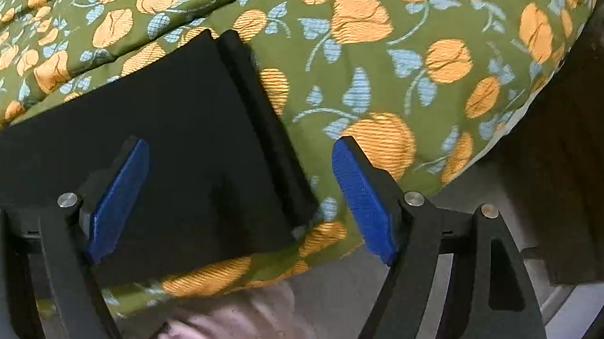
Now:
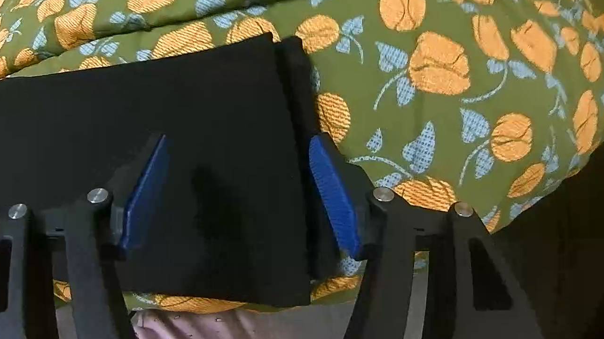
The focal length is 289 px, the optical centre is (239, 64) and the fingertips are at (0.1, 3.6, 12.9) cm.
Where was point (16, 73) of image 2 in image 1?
[8, 124]
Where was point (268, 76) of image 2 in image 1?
[214, 66]
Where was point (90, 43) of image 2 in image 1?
[67, 83]
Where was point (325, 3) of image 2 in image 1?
[252, 0]
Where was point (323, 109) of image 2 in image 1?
[265, 83]
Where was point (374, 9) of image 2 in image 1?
out of view
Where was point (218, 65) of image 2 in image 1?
[171, 67]
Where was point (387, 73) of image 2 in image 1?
[313, 40]
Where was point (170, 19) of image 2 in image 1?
[129, 47]
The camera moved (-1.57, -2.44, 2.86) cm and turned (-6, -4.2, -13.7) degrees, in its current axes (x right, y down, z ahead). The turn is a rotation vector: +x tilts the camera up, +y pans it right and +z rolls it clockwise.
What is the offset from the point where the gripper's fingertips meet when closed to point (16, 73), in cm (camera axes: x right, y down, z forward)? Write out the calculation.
Same point in image 1: (8, 124)
Lens distortion: large, but it has little effect on this depth
With the camera's turn undone = (8, 124) rotated by (6, 4.2, 13.7) degrees = (38, 41)
Disparity in y = 41 - 73 = -32 px
Pixels from centre = 41 - 64 = -23 px
Depth = (focal length · move down - pixels from centre · move ahead) / disparity = (289 · (-2.44) - (-23) · 2.86) / (-32) = (-705.16 - (-65.78)) / (-32) = -639.38 / (-32) = 20.0 cm
Right of the camera ≈ -19.6 cm
Down from the camera ≈ 0.8 cm
From the fingertips = (right, down, depth) - fingertips = (-19.6, 0.8, 20.0) - (0.1, 3.6, 12.9) = (-19.7, -2.8, 7.1) cm
Between the fingers? no
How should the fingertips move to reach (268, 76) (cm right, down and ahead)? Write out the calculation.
Same point in image 1: (214, 66)
Lens distortion: small
With the camera's turn undone = (214, 66) rotated by (6, 4.2, 13.7) degrees = (239, 32)
Disparity in y = 32 - 76 = -44 px
Pixels from centre = 32 - 64 = -32 px
Depth = (focal length · move down - pixels from centre · move ahead) / disparity = (289 · (-2.44) - (-32) · 2.86) / (-44) = (-705.16 - (-91.52)) / (-44) = -613.64 / (-44) = 13.9 cm
Right of the camera = (x - centre x) · depth / focal length = (268 - 239) · 13.9 / 289 = 1.4 cm
Down from the camera = (y - centre y) · depth / focal length = (76 - 64) · 13.9 / 289 = 0.6 cm
From the fingertips = (right, down, depth) - fingertips = (1.4, 0.6, 13.9) - (0.1, 3.6, 12.9) = (1.3, -3.0, 1.0) cm
Between the fingers? no
